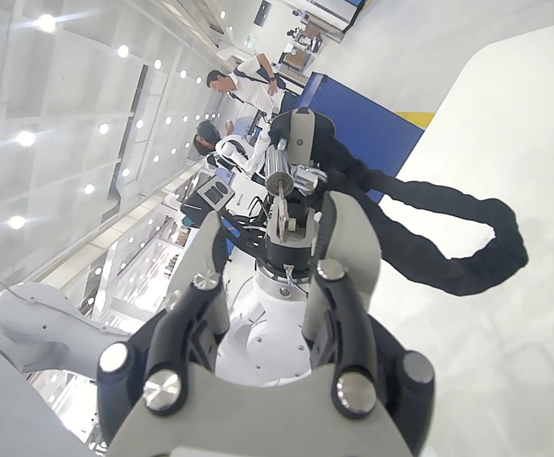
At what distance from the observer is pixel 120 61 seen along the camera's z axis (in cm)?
374.0

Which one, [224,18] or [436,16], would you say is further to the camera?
[224,18]

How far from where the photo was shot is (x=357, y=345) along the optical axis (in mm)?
71

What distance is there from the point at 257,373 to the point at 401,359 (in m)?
0.282

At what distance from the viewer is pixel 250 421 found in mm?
56

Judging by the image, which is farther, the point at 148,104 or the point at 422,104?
the point at 148,104

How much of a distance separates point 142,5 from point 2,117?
9.135ft

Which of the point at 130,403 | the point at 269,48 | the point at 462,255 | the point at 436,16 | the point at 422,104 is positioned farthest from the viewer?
the point at 269,48

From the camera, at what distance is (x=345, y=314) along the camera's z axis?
7.8cm

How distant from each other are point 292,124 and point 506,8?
6.434ft

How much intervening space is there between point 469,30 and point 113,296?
6.212m

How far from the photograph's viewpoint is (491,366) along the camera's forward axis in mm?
308

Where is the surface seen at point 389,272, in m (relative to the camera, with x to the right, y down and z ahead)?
(0.211, 0.082, 0.526)

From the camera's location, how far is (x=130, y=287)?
5136mm

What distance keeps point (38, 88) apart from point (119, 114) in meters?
1.581

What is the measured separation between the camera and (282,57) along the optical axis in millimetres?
5523

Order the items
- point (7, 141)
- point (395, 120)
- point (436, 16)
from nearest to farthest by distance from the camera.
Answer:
point (395, 120)
point (436, 16)
point (7, 141)

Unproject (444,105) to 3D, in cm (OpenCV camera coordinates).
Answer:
(36.7, -27.0, 59.2)

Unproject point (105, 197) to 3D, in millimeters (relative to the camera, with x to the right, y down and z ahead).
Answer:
(-3391, -611, 4824)

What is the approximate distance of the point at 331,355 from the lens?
0.074 metres

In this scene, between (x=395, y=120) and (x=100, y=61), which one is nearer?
(x=395, y=120)

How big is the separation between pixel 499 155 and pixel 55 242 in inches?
217.10

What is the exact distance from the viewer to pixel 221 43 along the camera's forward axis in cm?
562.9
